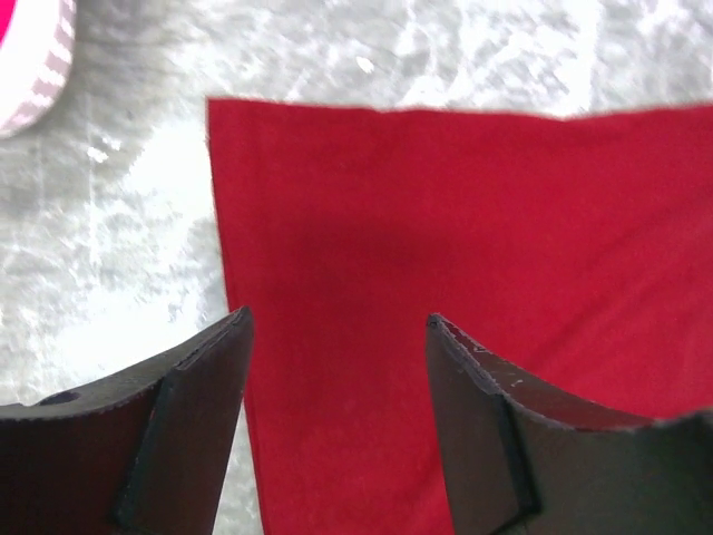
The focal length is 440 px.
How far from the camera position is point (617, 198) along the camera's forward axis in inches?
11.63

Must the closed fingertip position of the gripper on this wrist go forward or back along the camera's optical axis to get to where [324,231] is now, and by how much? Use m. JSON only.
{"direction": "forward", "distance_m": 0.101}

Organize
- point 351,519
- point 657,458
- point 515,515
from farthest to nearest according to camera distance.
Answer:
point 351,519 > point 515,515 > point 657,458

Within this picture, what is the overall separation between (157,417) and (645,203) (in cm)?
33.4

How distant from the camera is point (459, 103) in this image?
0.860 feet

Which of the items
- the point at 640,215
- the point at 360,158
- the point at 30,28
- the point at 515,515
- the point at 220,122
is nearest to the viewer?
the point at 515,515

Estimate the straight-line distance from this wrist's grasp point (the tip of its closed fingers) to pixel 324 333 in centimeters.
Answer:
11.1

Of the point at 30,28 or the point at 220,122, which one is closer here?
the point at 30,28

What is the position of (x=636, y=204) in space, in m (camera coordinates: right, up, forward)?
(0.196, 0.046, 0.300)

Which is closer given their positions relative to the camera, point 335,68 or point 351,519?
point 335,68

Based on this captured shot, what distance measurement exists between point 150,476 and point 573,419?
0.07m

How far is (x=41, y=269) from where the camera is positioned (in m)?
0.22

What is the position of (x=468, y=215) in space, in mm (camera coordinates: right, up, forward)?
(70, 34, 271)

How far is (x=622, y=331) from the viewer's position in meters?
0.31

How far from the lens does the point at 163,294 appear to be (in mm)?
235

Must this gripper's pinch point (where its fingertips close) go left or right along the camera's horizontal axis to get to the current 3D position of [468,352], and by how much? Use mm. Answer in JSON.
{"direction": "right", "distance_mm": 34}

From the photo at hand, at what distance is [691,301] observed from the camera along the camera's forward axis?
0.32 m

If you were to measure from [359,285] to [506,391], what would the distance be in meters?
0.18

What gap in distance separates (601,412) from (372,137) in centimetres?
20.9

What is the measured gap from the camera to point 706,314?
1.077 ft

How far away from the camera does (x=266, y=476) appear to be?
0.26 m

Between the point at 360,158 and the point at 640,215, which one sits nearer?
the point at 360,158

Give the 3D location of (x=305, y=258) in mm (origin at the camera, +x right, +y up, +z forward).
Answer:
(-28, 7, 250)

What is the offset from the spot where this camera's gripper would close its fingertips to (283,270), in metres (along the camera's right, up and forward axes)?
(-0.034, 0.018, 0.098)

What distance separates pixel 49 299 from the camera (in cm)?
22.2

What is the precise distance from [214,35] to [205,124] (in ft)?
0.15

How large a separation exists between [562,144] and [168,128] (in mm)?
238
